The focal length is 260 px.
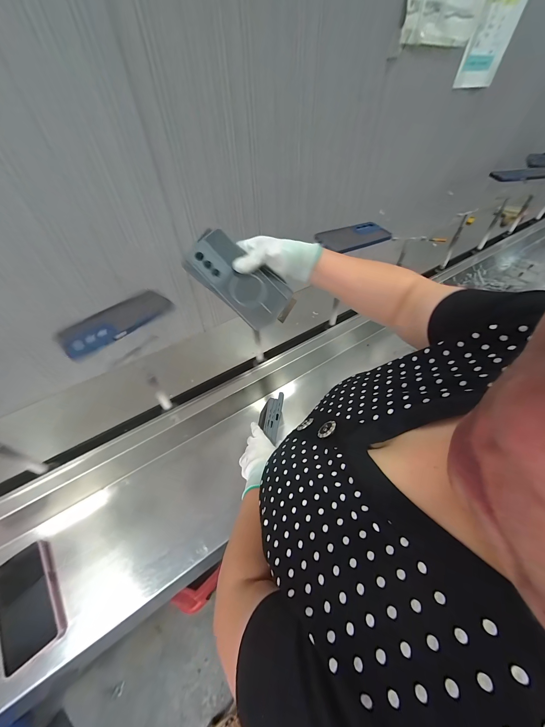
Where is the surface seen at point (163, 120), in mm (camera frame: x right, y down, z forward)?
(-196, -438, 467)

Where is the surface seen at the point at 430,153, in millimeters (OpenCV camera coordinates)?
(609, -812, 1001)

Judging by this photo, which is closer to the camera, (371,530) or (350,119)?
(371,530)

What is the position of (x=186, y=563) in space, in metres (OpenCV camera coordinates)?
(-0.161, 0.377, 0.489)

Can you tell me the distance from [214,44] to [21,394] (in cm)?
79.4

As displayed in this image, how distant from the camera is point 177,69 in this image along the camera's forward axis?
439 mm

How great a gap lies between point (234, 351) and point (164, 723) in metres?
1.22

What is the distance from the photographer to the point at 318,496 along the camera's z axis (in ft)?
0.77

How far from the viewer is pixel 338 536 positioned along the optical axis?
195 millimetres

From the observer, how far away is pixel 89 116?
1.346 feet

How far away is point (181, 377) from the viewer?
0.75 m

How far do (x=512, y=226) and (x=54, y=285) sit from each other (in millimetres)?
1656

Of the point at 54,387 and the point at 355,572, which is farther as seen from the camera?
the point at 54,387

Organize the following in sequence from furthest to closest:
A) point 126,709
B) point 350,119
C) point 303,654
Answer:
point 126,709
point 350,119
point 303,654

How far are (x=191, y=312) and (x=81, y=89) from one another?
44.8 centimetres

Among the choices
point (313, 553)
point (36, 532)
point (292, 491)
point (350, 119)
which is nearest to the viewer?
point (313, 553)

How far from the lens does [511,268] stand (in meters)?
1.09

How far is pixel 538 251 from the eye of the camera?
118.8 cm

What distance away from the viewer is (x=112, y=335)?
1.268 ft

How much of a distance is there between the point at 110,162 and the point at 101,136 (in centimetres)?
3.5

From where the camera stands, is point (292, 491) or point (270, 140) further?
point (270, 140)

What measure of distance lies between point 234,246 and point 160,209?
0.24 metres

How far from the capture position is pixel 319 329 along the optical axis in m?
0.78
